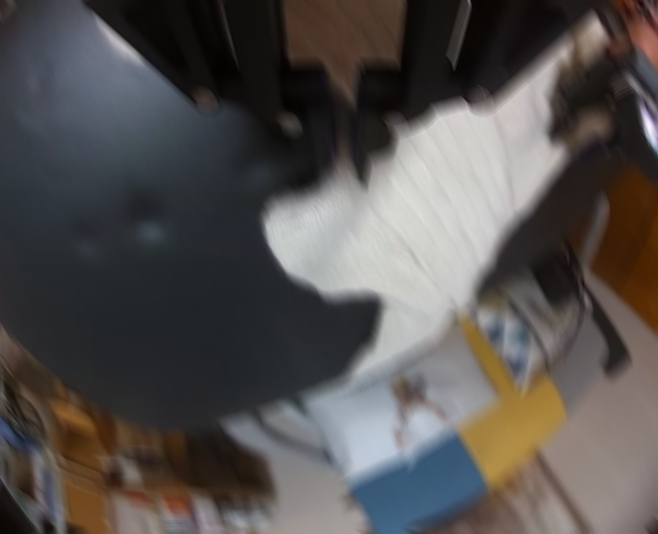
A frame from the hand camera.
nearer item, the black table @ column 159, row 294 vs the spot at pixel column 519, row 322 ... The black table @ column 159, row 294.
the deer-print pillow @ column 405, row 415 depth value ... 25 inches.
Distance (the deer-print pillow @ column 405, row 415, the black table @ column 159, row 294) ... 27 inches.
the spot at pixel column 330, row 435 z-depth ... 28 inches.
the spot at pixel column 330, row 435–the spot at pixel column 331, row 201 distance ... 31 inches.
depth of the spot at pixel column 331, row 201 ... 5 inches.
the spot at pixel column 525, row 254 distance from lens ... 14 inches.
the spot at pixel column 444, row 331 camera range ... 29 inches.
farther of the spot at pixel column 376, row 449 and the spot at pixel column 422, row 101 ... The spot at pixel column 376, row 449.
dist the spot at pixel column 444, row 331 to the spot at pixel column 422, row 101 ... 31 inches.
